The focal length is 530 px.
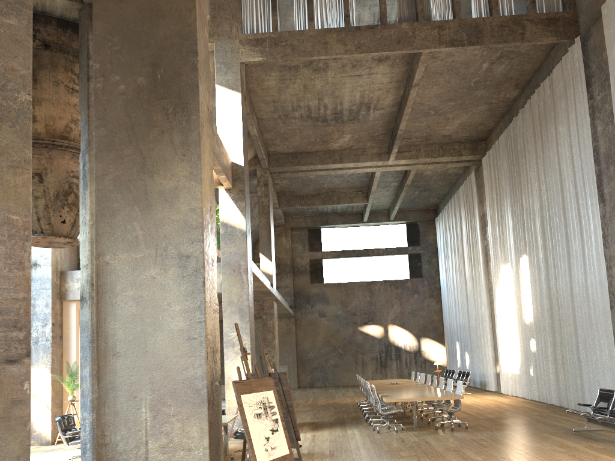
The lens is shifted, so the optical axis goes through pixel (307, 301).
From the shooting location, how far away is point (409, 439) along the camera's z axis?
34.0 feet

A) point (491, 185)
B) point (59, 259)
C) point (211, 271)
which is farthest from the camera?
point (491, 185)

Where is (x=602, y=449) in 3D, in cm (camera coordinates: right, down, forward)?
(479, 239, 857)

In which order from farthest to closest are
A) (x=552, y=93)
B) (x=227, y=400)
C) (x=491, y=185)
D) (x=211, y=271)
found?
(x=491, y=185)
(x=552, y=93)
(x=227, y=400)
(x=211, y=271)

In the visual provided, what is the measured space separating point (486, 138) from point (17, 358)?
1864 cm

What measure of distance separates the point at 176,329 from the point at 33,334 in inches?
342

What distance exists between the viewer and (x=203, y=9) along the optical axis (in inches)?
225

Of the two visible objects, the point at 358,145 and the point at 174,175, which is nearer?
the point at 174,175

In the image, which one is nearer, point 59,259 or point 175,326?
point 175,326

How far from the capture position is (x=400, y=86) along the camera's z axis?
15.3 meters

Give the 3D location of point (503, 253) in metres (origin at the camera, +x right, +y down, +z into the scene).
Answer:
(6.59, -1.62, 17.73)

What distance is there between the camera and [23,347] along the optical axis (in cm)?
455

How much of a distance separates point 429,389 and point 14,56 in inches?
427

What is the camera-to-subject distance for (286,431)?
5.48 metres

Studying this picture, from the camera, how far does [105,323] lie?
5.14 m

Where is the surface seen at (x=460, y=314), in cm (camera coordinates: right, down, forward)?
(694, 56, 2398)

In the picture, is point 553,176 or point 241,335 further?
point 553,176

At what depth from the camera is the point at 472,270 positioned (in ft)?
71.1

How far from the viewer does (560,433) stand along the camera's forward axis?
10.3 metres

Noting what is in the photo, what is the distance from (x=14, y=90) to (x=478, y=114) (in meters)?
15.7

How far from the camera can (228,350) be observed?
11.9 metres

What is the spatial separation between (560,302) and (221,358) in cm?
1875

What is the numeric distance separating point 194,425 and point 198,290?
4.23 feet
